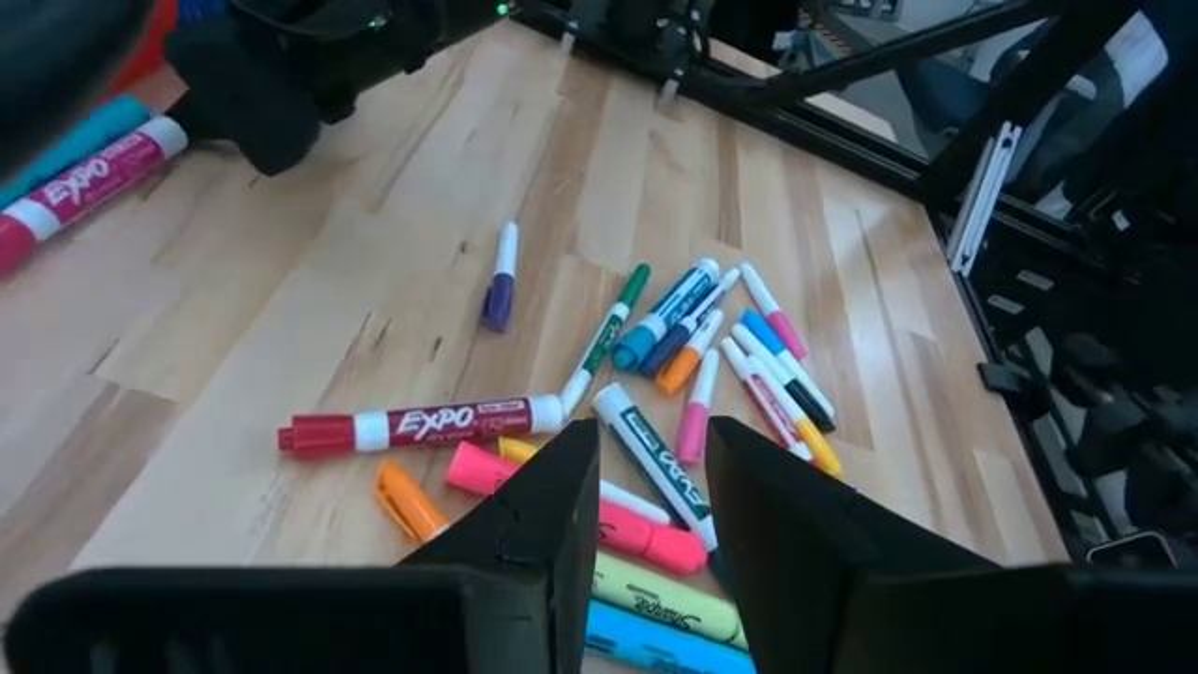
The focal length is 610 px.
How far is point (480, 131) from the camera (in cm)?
44.0
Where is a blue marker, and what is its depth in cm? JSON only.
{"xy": [697, 281], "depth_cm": 39.4}
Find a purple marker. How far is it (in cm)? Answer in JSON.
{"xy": [496, 302], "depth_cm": 33.0}
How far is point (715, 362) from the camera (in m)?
0.363
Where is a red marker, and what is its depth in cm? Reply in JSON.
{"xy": [322, 437], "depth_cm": 24.4}
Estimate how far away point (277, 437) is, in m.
0.251
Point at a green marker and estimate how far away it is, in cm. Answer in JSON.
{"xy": [618, 315], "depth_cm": 35.8}
